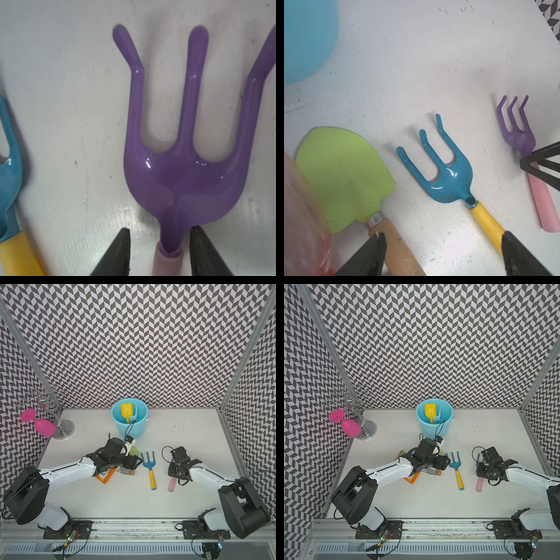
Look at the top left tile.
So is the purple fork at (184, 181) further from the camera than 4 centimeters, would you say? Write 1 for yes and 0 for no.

1

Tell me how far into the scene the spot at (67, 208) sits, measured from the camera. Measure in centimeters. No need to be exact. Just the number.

12

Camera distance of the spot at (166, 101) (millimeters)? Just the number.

92

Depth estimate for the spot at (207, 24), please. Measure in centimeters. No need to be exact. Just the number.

8

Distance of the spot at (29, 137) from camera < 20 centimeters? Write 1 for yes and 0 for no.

1

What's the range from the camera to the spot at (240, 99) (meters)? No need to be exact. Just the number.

0.08

